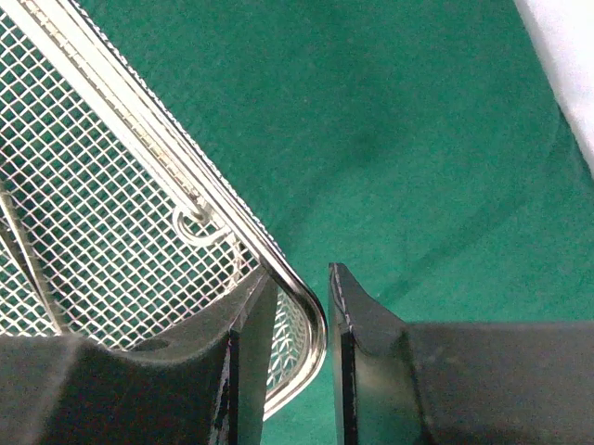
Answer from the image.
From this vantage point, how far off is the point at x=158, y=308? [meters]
Somewhere near 0.186 meters.
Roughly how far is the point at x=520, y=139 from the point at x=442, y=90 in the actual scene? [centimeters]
Straight line: 5.1 centimeters.
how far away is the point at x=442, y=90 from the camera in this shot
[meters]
Its depth is about 0.190 meters.
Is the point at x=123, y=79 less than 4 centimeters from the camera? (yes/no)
no
